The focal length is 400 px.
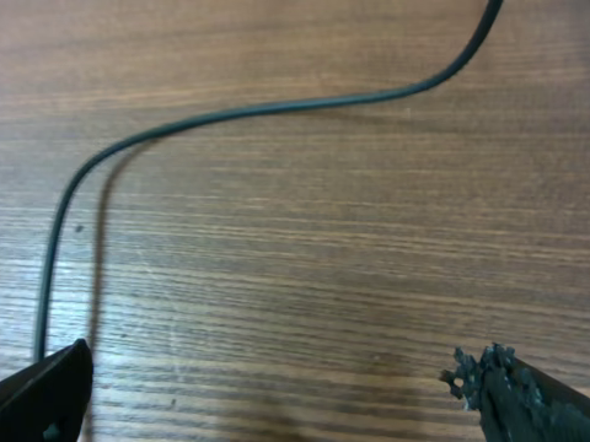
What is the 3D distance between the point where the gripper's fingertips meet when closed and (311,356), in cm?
3.6

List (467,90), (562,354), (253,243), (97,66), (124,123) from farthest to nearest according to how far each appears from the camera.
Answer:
(97,66)
(124,123)
(467,90)
(253,243)
(562,354)

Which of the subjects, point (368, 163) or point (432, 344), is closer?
point (432, 344)

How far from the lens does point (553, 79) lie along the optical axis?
167 millimetres

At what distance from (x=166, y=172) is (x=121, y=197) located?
22 millimetres

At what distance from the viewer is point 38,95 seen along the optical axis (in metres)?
0.211

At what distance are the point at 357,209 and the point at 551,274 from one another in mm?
67

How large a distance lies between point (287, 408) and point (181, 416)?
34mm

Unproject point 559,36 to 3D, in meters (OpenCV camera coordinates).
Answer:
(0.118, -0.082, 0.178)

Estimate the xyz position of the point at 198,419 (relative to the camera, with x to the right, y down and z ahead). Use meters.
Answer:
(-0.030, 0.062, 0.124)

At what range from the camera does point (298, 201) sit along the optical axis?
0.156 meters

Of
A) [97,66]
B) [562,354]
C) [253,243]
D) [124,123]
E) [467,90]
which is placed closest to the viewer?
[562,354]

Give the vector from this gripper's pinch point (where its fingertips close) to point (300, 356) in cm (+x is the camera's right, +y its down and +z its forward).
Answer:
(0.4, 0.9, 3.4)

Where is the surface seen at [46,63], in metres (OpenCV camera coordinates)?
(-0.144, -0.091, 0.224)

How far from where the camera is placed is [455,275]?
5.29 inches

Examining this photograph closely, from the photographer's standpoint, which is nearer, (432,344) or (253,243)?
(432,344)

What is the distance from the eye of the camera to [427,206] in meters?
0.148

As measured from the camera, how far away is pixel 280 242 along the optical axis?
0.490 feet

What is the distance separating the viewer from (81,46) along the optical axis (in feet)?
0.745

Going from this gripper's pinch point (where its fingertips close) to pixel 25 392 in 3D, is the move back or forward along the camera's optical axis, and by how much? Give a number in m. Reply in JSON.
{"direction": "back", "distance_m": 0.025}

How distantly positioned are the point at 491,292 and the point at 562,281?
0.89 inches

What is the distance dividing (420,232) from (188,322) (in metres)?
0.088

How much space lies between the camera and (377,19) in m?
0.200

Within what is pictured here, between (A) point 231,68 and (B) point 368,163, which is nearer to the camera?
(B) point 368,163

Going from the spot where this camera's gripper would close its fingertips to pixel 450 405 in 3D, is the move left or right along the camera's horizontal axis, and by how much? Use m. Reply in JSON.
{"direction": "right", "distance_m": 0.048}

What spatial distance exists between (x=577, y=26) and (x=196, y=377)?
0.709 ft

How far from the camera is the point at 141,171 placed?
0.175 meters
